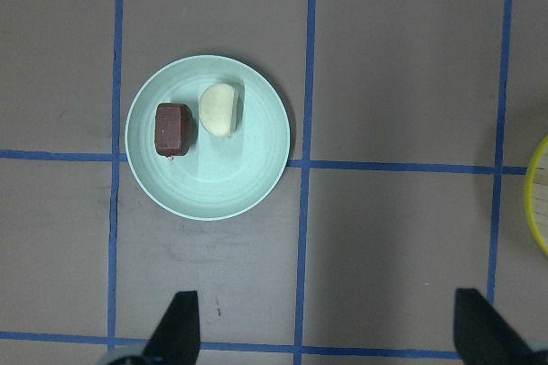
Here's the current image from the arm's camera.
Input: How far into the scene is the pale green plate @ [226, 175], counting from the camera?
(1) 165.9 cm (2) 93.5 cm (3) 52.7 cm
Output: 3
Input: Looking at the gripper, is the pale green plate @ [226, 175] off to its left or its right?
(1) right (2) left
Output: 2
